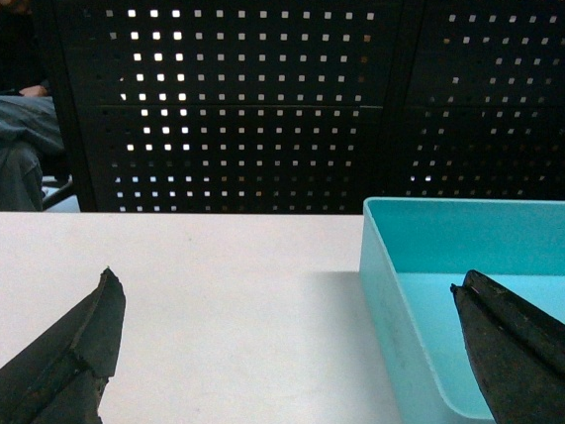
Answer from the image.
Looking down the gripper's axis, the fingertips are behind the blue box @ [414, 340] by 11.6 centimetres.
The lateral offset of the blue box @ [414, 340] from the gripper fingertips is 10.2 centimetres to the right.
